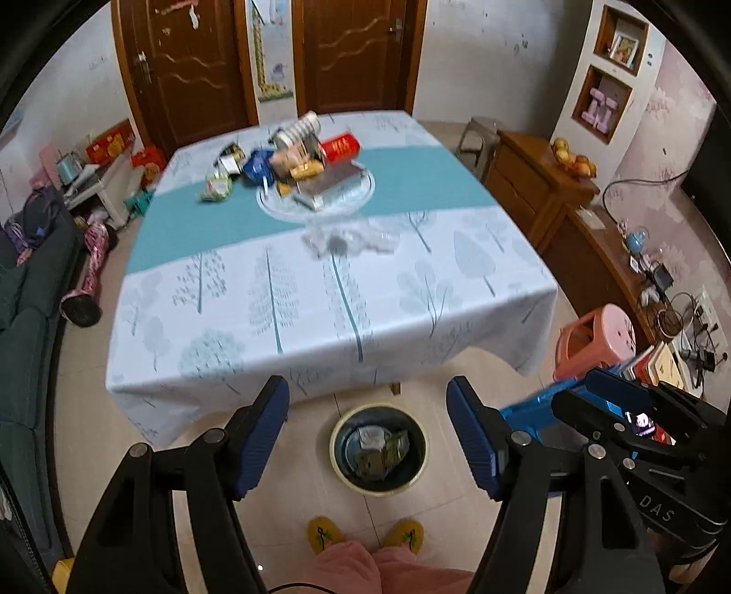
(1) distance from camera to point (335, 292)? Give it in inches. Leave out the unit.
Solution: 13.0
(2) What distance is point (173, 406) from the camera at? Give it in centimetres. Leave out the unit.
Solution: 33.8
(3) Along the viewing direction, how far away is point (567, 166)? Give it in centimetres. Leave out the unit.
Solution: 94.8
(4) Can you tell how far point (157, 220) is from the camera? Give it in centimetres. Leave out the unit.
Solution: 40.7
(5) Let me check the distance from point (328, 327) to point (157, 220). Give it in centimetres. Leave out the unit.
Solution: 40.9
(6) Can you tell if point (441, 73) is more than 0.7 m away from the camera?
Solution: Yes
